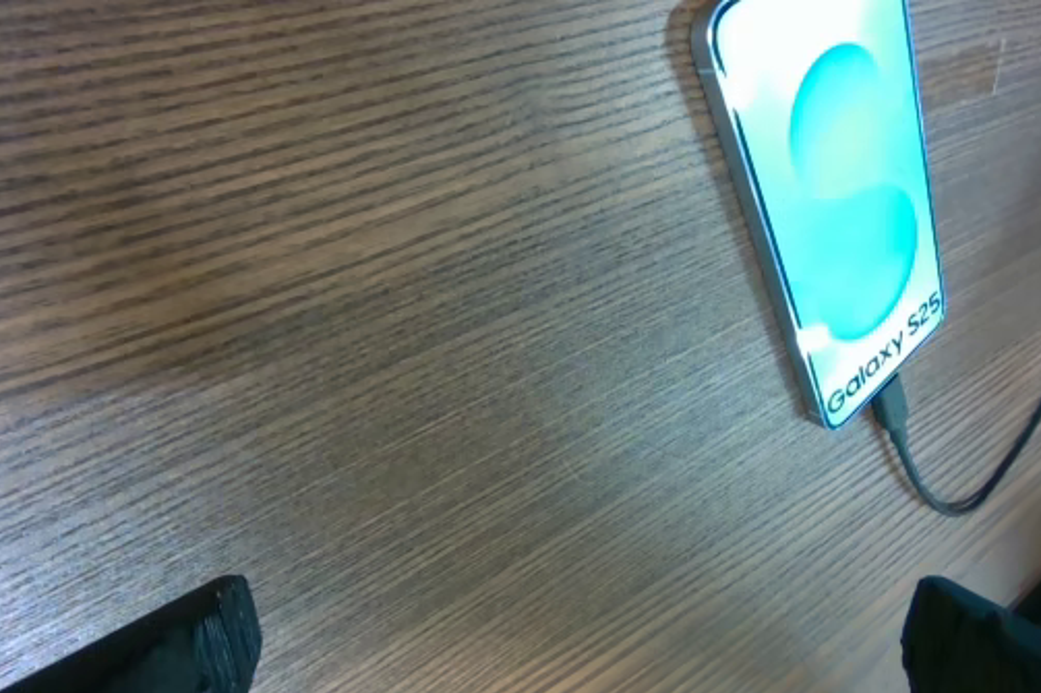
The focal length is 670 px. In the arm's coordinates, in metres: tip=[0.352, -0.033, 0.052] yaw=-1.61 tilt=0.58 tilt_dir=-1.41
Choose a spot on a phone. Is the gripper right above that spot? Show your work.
Phone: at (806, 61)
Going straight down, the gripper lands at: (418, 436)
Gap right in the picture ≈ 0.105 m
Gap up in the picture ≈ 0.082 m
Picture right, in the arm's axes = (cos(yaw), sin(yaw)) = (cos(-1.61), sin(-1.61)) = (-0.039, -0.999)
Picture up, in the arm's axes = (-sin(yaw), cos(yaw)) = (0.999, -0.039)
Move = gap right × picture right + gap up × picture up = 0.105 × (-0.039, -0.999) + 0.082 × (0.999, -0.039) = (0.078, -0.108) m
Goal = tip + move = (0.352, -0.033) + (0.078, -0.108) = (0.430, -0.141) m
Distance to move = √(0.078² + (-0.108)²) = 0.133 m
Lined up (within 0.02 m)? 0.133 ≥ 0.02, so no
